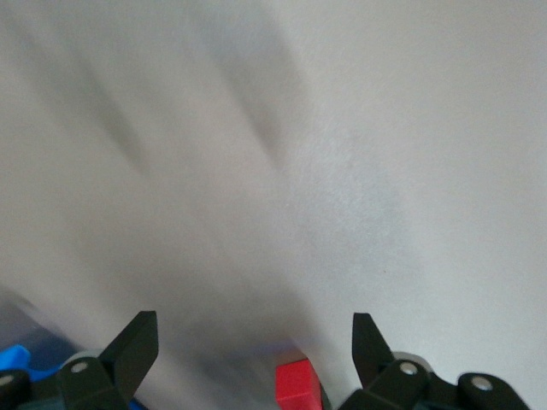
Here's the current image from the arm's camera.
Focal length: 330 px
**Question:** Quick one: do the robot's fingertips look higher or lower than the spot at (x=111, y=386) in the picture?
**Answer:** In the picture, the robot's fingertips appear higher than the spot at (x=111, y=386).

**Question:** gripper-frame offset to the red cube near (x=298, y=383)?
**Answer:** The hand-frame displacement from the fingertips to the red cube near (x=298, y=383) is 0.030 m right, 0.099 m down and 0.112 m forward.

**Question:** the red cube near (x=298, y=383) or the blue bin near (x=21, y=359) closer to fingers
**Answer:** If you compare the red cube near (x=298, y=383) and the blue bin near (x=21, y=359), the one nearest the gripper jaws is the red cube.

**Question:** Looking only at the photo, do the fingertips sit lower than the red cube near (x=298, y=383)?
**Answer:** No.

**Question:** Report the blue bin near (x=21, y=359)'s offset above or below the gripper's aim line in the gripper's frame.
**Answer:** The up/down move of the end effector in its own frame that lines it up with the blue bin near (x=21, y=359) is 0.057 m down.

